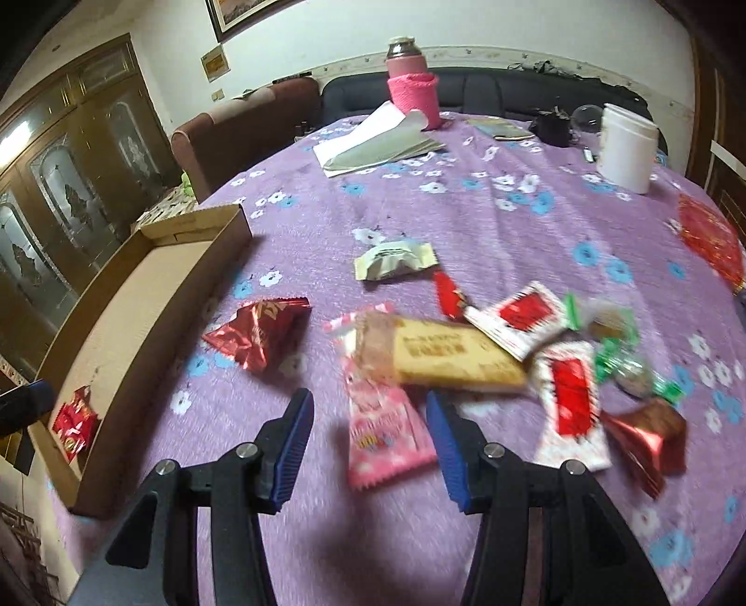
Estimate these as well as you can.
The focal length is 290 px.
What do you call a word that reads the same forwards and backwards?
A palindrome
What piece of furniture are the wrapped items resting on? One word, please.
Table
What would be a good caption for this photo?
Wrapped treats scattered in front of a robot gripper.
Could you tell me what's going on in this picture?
A two-fingered gripper is held over a table covered with a purple flowered cloth, where wrapped sweets and snacks lie near a shallow cardboard box.
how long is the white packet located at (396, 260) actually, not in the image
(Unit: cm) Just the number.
5.7
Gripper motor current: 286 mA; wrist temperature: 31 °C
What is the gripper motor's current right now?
The gripper motor current is 286 mA.
